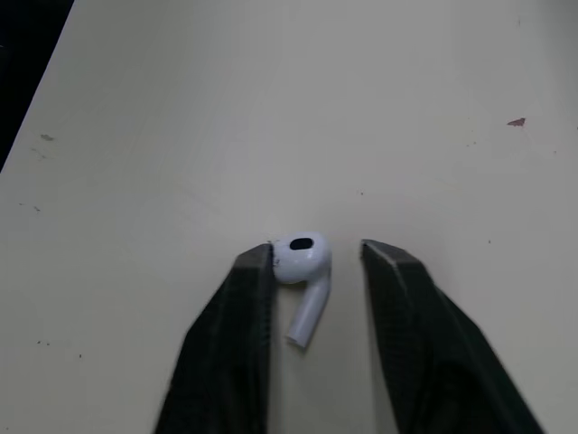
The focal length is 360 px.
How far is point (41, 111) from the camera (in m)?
0.121
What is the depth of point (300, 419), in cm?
8.8
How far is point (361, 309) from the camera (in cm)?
9.6
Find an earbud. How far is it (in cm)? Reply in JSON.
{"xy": [302, 255], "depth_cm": 9.5}
